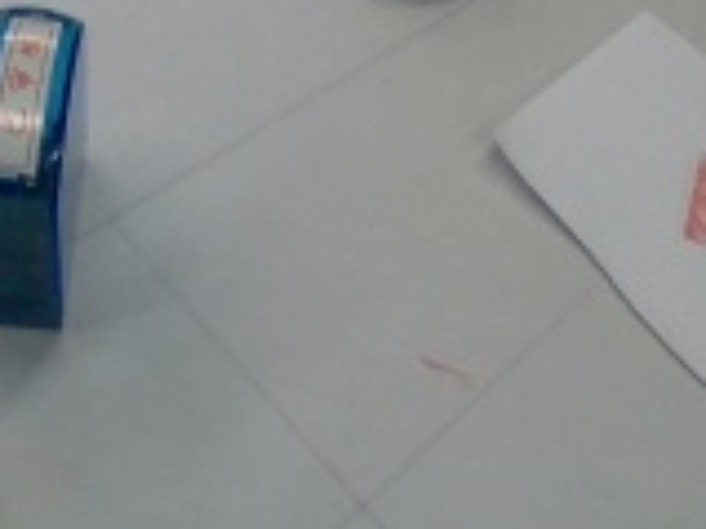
In this image, the depth of point <681, 211> is roughly 29 cm.
A straight line from point <446, 188> to point <681, 211> would be 7 cm long.
Depth comparison of point <446, 188> and point <59, 313>: the farther is point <446, 188>.
Comparing point <264, 464> and point <24, 77>, the more distant object is point <264, 464>.
From the lens, point <157, 215> is about 24 cm away.
The range from the camera to point <575, 348> is 25 cm.
